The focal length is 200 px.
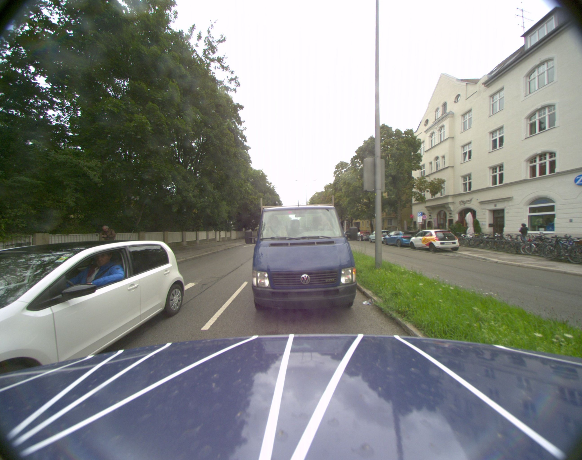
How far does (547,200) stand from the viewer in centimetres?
1588

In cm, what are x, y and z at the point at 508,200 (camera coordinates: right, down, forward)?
(1950, -290, 1847)

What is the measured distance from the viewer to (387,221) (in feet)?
142

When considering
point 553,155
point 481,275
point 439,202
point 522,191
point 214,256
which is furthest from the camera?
point 439,202

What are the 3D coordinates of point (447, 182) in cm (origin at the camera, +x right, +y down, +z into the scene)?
(1909, -607, 2516)

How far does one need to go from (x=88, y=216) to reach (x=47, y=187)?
7.36 feet

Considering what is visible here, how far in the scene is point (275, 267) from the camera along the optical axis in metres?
3.36

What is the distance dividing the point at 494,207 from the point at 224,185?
25894 mm

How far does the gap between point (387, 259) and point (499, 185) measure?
1776 centimetres

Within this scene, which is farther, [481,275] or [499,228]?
[499,228]

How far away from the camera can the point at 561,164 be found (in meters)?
14.9

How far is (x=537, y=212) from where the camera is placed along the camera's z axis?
54.9ft

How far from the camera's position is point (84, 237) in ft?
33.8

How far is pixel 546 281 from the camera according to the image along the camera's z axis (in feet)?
21.9

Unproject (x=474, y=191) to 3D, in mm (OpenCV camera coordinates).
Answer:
(19494, -4362, 21883)

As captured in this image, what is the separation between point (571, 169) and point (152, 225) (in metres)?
30.4

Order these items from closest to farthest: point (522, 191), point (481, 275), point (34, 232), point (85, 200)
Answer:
point (481, 275)
point (34, 232)
point (85, 200)
point (522, 191)

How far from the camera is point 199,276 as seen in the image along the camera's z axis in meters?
8.00

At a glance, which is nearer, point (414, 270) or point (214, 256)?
point (414, 270)

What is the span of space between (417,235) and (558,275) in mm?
8888

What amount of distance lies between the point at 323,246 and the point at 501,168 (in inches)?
1031

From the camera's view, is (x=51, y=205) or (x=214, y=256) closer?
(x=51, y=205)

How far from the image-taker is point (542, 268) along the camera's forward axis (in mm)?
8258
